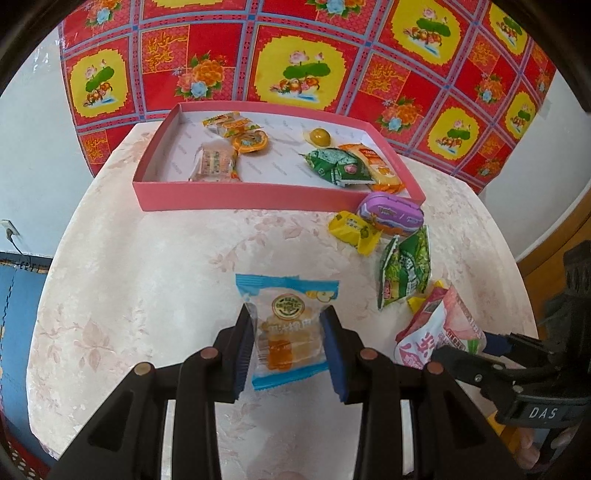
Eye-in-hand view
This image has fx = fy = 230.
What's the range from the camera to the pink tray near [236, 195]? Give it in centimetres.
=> 16.9cm
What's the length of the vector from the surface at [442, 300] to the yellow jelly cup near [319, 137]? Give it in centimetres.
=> 23.2cm
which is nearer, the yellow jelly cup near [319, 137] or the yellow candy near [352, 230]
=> The yellow candy
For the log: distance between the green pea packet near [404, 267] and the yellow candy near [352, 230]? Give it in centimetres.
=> 5.2cm
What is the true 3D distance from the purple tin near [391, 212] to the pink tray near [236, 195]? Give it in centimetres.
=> 12.3cm
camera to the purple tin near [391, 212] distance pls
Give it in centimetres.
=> 16.6cm
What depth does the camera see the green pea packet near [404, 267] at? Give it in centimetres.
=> 15.0cm
